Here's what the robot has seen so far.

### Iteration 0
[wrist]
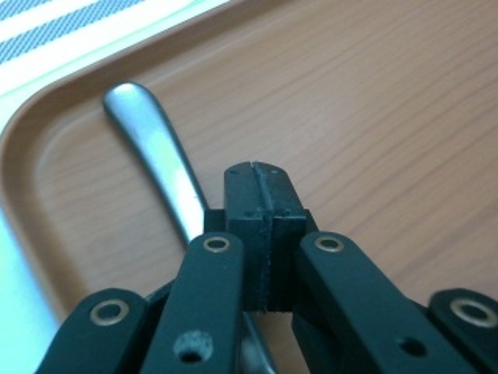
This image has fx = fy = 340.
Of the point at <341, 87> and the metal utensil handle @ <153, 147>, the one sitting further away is the point at <341, 87>.
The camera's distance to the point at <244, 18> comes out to 14.6 cm.
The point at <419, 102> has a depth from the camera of 14.6 cm.
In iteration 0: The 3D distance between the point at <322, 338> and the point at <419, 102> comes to 11.6 cm.
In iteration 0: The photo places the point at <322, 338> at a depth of 6.8 cm.

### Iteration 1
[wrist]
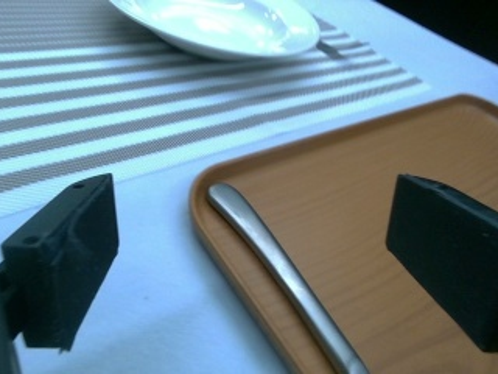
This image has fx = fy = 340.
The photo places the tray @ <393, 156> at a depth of 27.2 cm.
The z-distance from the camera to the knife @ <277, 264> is 16.4 cm.

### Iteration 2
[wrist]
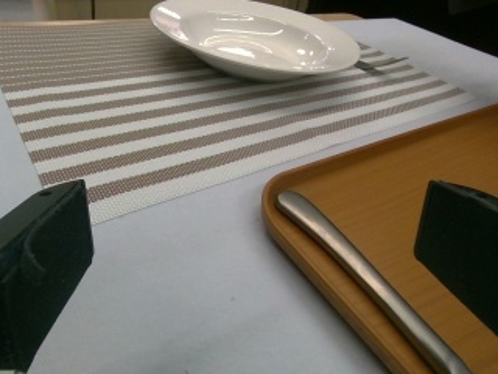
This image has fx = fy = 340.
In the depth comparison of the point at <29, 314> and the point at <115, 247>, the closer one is the point at <29, 314>.
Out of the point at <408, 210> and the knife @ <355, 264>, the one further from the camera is the point at <408, 210>.
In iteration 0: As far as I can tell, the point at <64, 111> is 11.4 cm from the camera.

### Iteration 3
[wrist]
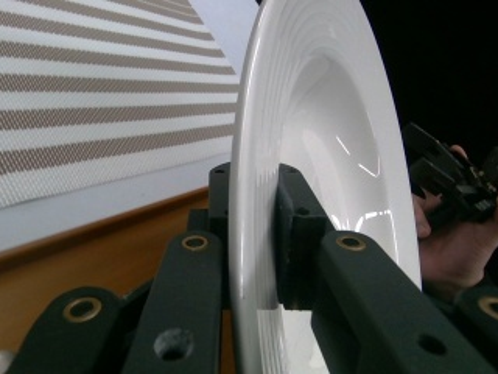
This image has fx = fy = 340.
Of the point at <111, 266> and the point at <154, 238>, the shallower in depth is the point at <111, 266>.
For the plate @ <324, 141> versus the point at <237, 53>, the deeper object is the point at <237, 53>.

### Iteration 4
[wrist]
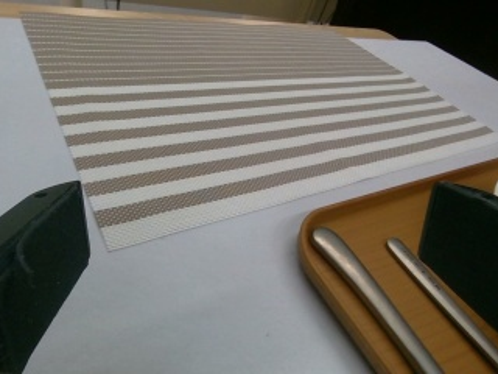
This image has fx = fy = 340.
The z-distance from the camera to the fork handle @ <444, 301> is 19.5 cm.
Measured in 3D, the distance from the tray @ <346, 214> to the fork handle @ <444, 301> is 7.0 cm.
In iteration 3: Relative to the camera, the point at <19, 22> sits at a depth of 18.4 cm.
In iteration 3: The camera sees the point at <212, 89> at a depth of 31.3 cm.
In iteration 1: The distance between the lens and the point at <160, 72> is 27.1 cm.
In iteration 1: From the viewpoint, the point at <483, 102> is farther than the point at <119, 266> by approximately 23.6 cm.
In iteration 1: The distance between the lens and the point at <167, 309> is 14.2 cm.
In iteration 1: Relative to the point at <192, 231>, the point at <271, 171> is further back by 4.4 cm.
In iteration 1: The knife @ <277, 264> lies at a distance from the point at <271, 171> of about 7.1 cm.
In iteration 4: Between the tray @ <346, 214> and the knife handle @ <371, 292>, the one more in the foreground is the knife handle.
